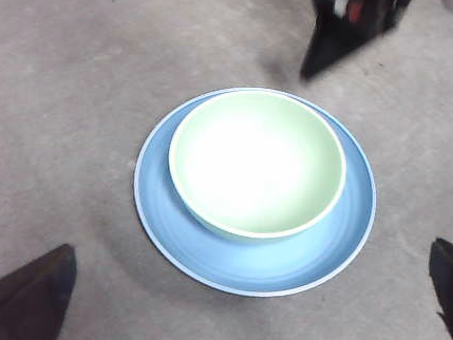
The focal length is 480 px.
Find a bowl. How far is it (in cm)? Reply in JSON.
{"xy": [258, 161], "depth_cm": 43.5}
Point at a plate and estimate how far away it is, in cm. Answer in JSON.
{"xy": [347, 228], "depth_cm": 39.9}
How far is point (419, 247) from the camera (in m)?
0.407
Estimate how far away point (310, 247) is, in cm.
39.0
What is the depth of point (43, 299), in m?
0.106
